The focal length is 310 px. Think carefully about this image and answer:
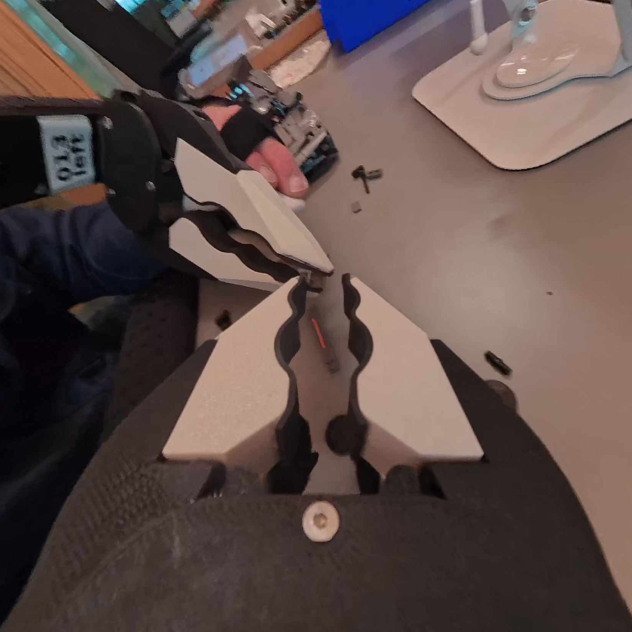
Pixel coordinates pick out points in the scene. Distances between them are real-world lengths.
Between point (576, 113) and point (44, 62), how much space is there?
0.911 meters

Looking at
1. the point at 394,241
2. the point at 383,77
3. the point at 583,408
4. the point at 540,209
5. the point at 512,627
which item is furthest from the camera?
the point at 383,77

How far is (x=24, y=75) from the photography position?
57.5cm

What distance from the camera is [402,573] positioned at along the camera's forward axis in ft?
0.146

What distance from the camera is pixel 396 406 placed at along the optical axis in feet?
0.240

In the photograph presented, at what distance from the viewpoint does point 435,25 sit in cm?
41.8

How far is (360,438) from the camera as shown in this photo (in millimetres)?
75

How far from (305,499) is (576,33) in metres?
0.435

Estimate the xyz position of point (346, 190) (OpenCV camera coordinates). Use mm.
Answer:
(34, -139, 334)

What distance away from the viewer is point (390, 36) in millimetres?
471

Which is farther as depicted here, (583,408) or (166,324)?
(166,324)

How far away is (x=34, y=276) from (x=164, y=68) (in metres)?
1.151

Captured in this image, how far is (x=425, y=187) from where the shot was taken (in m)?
0.277

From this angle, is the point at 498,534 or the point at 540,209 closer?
the point at 498,534

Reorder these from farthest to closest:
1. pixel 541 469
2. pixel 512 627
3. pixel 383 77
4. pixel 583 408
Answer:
pixel 383 77 → pixel 583 408 → pixel 541 469 → pixel 512 627

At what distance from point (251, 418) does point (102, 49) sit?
154.9cm

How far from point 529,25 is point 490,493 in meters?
0.441

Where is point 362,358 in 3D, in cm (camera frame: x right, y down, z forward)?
(1.6, 1.4, 10.4)

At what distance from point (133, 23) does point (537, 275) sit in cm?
194.1

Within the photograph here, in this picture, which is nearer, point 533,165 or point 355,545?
point 355,545

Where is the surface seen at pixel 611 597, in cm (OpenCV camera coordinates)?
(4.4, 4.1, 4.5)

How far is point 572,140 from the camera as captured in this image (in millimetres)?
222

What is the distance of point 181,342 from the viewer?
31.8 cm
